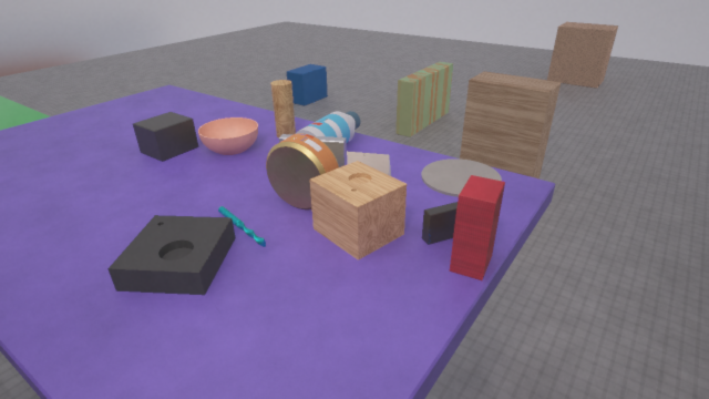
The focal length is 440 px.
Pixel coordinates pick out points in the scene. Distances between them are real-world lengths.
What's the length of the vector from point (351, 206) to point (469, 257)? 4.6 inches
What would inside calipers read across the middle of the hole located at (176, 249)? 1.2 inches
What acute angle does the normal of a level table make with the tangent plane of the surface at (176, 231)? 90°
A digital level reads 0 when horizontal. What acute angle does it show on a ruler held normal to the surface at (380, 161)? 0°
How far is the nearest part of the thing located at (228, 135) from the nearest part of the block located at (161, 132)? 0.4 inches
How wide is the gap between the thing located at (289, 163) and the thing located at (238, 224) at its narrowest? 2.1 inches
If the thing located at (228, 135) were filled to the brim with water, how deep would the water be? 1.1 inches
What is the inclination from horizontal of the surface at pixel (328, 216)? 90°
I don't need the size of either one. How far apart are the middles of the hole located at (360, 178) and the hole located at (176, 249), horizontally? 7.4 inches
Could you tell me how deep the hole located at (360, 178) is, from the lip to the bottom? 0.2 inches
